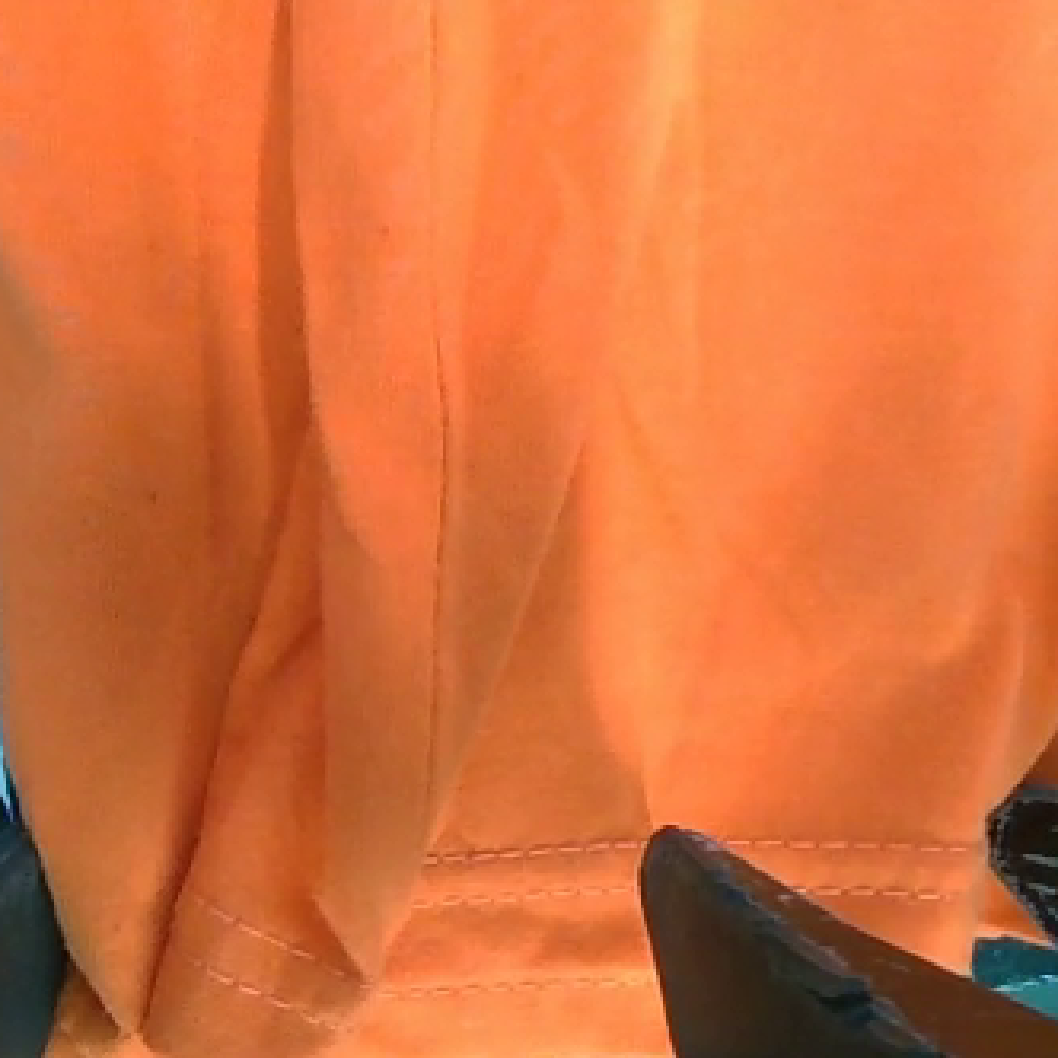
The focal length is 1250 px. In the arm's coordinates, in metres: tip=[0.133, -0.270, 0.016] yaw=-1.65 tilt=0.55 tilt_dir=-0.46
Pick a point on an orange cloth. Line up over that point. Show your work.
Orange cloth: pixel (591, 390)
Spot straight below the gripper: (349, 867)
Error right in the picture: about 0.024 m
Error up in the picture: about 0.056 m
Picture right, in the arm's axes = (cos(yaw), sin(yaw)) = (cos(-1.65), sin(-1.65)) = (-0.079, -0.997)
Picture up, in the arm's axes = (-sin(yaw), cos(yaw)) = (0.997, -0.079)
Move = error right * picture right + error up * picture up = 0.024 * (-0.079, -0.997) + 0.056 * (0.997, -0.079) = (0.054, -0.028) m
Goal = tip + move = (0.133, -0.270) + (0.054, -0.028) = (0.187, -0.298) m
Length of the move = sqrt(0.054^2 + (-0.028)^2) = 0.061 m
Already lined up (within 0.02 m)? 0.061 >= 0.02, so no
